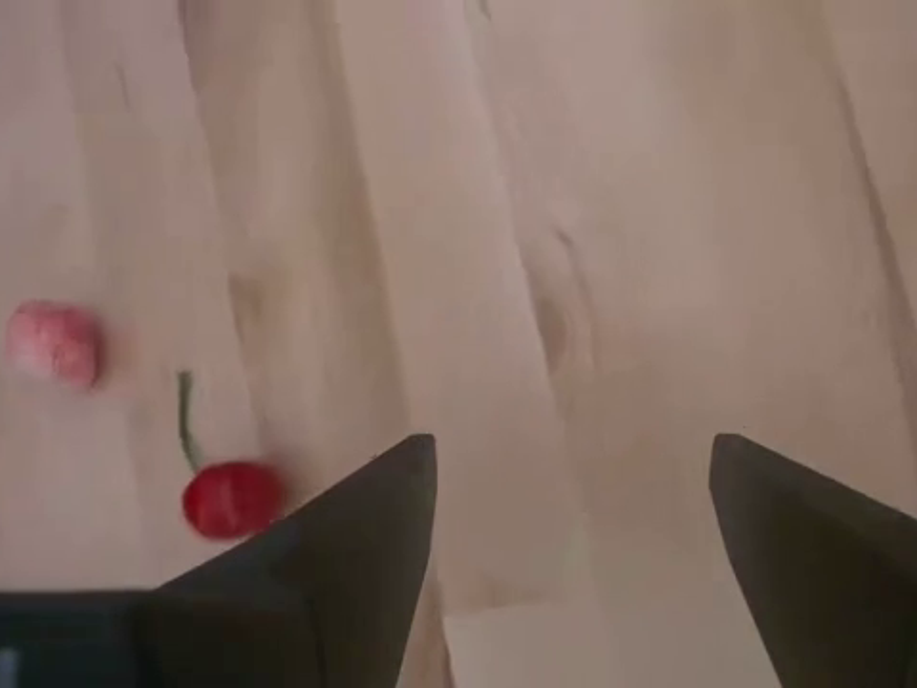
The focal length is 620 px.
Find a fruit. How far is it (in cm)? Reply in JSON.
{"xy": [52, 344], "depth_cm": 18.9}
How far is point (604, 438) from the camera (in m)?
0.169
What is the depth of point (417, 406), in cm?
18.0
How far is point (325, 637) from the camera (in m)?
0.060
